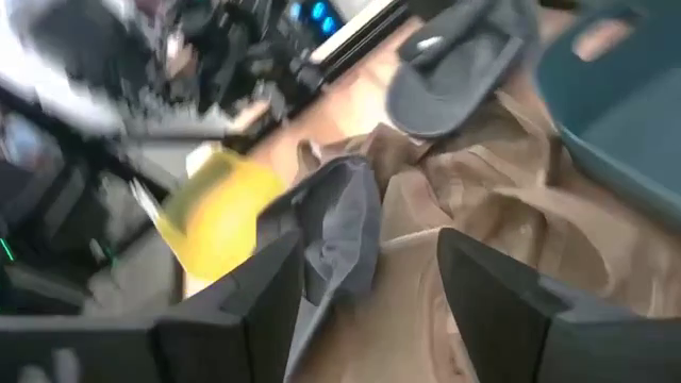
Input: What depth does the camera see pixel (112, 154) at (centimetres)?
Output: about 65.6 cm
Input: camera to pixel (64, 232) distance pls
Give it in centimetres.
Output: about 74.7 cm
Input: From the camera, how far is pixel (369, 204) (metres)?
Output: about 0.336 m
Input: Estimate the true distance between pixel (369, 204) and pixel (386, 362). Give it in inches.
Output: about 5.9 in
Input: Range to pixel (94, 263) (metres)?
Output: about 0.799 m
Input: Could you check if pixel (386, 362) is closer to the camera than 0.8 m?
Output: yes
